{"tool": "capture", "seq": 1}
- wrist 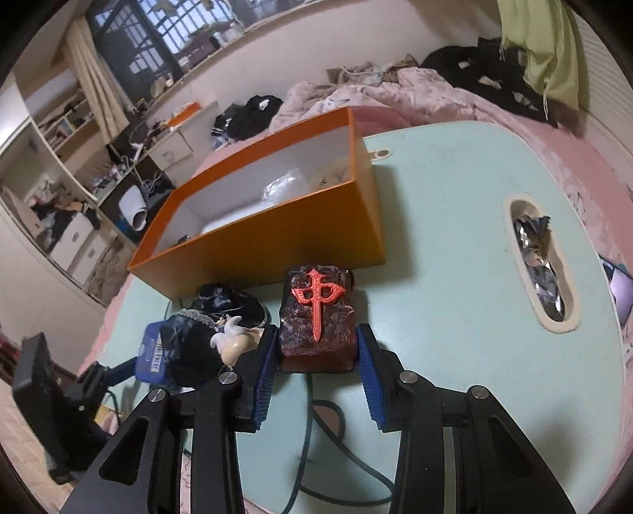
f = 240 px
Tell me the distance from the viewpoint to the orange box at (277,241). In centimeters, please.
14.9 centimetres
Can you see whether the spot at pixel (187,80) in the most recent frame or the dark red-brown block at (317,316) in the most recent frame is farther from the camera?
the spot at pixel (187,80) in the most recent frame
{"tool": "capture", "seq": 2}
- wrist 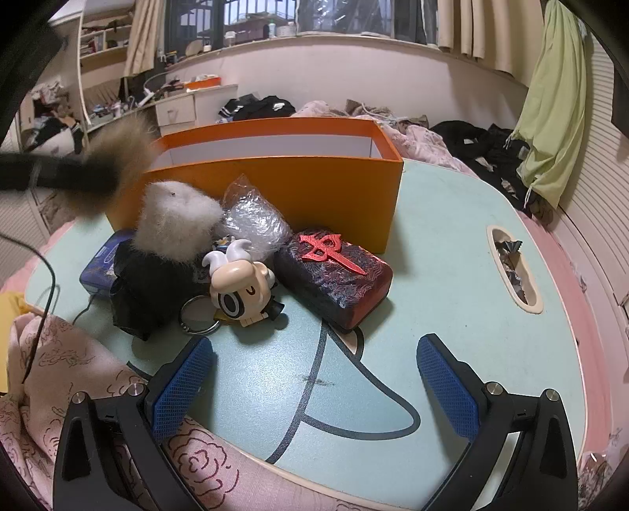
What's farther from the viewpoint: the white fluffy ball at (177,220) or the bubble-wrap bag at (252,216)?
the bubble-wrap bag
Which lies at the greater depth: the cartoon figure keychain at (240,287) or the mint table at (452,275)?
the mint table
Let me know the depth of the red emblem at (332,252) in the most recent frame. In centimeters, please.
12.9 centimetres
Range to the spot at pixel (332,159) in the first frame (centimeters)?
22.3 centimetres
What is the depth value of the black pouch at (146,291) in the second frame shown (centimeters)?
10.6 centimetres
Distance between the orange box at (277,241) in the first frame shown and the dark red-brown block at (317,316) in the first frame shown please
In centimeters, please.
5.8 centimetres
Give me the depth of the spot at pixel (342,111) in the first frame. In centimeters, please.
18.5 centimetres
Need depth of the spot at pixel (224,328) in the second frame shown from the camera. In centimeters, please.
13.2 centimetres
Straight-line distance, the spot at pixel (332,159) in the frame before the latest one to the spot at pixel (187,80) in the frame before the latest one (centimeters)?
167.3 centimetres
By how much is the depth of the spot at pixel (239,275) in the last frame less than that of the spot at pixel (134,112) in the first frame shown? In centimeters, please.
114.4 centimetres
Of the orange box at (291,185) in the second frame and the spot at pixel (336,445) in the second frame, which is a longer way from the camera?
the orange box at (291,185) in the second frame
